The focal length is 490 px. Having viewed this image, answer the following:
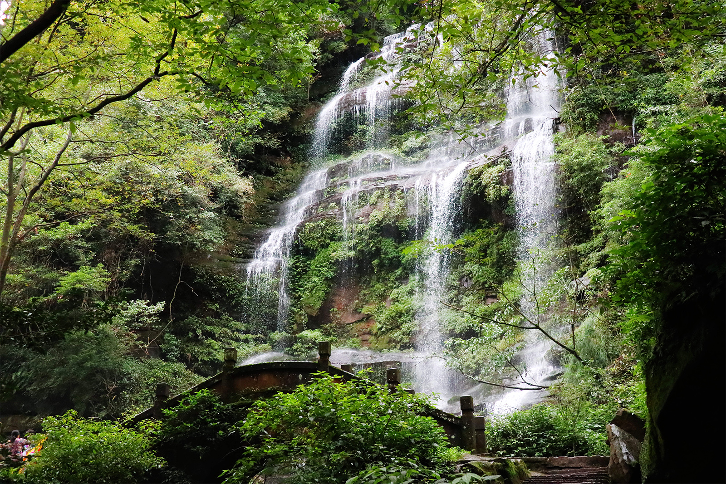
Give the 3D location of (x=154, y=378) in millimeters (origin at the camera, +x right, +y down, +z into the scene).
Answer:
(-6633, 4340, 15508)

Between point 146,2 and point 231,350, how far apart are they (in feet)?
24.2

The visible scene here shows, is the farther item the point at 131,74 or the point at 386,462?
the point at 131,74

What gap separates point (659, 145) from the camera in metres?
3.68

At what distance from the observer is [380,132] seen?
26219 millimetres

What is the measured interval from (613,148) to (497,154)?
4949 mm

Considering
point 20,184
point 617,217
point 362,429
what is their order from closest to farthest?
point 617,217 < point 362,429 < point 20,184

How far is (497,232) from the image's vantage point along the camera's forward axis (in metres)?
18.2

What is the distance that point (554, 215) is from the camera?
53.1 ft

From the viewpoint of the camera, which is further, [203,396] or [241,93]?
[203,396]

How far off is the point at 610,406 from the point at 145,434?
28.3 feet

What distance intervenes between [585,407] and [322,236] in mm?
14354

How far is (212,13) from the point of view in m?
4.71

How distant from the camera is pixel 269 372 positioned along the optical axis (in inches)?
401

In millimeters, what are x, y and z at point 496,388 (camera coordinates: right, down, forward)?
(3876, 4251, 14109)

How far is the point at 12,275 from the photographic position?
13680 mm

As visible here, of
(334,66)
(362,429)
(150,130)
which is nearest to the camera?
(362,429)

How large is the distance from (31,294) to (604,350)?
627 inches

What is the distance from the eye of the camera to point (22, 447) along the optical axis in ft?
29.3

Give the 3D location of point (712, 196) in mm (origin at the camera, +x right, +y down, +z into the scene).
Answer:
(2255, -293, 3137)

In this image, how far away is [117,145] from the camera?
11953 millimetres

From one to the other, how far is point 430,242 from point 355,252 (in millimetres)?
11925
